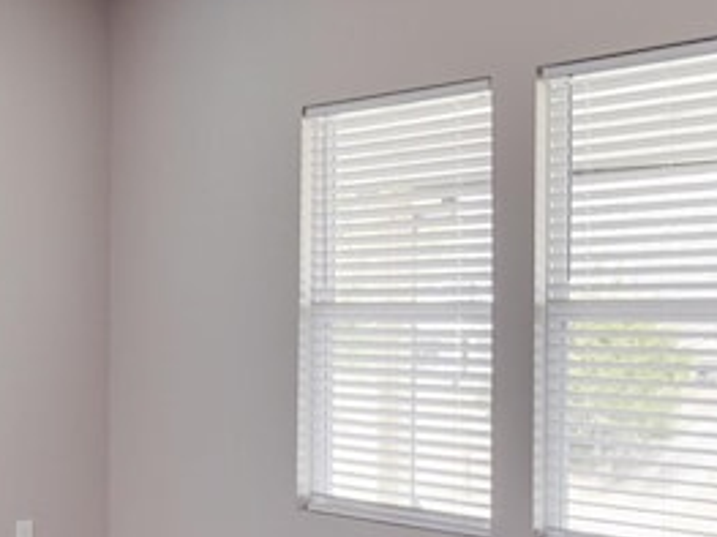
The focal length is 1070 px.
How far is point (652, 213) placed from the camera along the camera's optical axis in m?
3.40

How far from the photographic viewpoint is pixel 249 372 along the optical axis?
4.29m

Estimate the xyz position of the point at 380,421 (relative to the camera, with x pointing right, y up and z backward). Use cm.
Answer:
(7, -57, -397)

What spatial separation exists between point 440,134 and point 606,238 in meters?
0.73

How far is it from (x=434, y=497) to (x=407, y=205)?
3.43ft

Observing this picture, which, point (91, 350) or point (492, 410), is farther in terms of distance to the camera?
point (91, 350)

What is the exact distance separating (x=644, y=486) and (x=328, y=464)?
48.9 inches

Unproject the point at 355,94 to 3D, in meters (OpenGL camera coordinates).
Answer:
(-0.02, 0.64, -4.04)

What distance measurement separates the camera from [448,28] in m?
3.82

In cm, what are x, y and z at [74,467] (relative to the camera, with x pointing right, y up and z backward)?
(-125, -88, -457)

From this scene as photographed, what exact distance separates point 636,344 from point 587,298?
0.21 meters

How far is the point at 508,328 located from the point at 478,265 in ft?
0.83

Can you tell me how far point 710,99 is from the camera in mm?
3330

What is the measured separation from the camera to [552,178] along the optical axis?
360 centimetres

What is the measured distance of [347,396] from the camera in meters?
4.08

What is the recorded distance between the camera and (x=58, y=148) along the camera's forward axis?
457 centimetres

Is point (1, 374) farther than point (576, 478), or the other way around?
point (1, 374)

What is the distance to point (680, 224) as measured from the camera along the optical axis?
3.35 meters

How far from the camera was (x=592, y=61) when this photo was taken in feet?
11.5

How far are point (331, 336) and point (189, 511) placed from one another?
3.35ft
